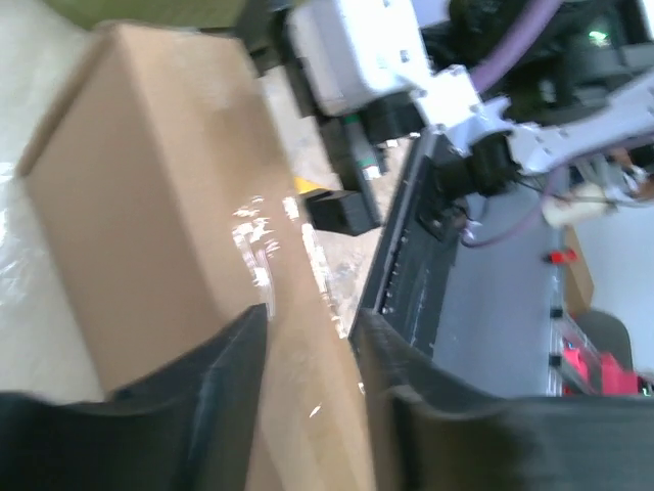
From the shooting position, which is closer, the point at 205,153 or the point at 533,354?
the point at 205,153

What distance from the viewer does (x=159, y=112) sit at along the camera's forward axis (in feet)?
0.511

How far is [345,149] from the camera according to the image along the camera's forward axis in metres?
0.203

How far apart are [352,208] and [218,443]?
0.466 feet

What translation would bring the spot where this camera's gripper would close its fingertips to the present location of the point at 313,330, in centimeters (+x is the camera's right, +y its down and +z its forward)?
(-0.1, 1.2, 3.0)

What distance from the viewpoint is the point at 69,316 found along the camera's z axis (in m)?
0.277

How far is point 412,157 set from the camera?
2.095 feet

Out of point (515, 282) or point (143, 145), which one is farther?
point (515, 282)

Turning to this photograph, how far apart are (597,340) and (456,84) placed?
1306mm

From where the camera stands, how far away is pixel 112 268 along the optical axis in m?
0.212

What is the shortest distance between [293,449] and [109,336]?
15.3cm

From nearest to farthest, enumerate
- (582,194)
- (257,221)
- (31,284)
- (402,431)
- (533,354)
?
(402,431) < (257,221) < (31,284) < (533,354) < (582,194)

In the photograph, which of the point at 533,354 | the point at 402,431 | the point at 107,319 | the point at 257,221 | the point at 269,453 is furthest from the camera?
the point at 533,354

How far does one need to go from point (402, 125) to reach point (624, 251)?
7.350 feet

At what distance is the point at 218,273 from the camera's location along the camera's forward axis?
159mm

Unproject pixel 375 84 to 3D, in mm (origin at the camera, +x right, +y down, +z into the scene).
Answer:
(15, -57, 138)

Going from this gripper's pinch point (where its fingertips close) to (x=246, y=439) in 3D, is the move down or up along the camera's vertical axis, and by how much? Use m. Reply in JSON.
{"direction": "down", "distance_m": 0.029}

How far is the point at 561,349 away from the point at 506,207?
34.3 centimetres

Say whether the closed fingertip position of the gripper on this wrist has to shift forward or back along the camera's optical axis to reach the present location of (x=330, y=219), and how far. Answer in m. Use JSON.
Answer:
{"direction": "forward", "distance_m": 0.075}

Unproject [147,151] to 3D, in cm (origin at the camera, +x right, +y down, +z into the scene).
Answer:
(-7.6, -3.9, 16.2)

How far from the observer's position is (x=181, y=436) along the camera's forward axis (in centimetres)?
6.2

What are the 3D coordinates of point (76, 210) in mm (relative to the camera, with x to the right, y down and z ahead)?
(-147, -22, 225)

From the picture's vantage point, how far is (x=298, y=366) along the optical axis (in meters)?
0.169

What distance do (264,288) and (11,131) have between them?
0.243 meters

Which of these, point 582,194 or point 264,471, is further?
point 582,194

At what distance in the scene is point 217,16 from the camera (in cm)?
35.5

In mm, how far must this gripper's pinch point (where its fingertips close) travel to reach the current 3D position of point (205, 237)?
53
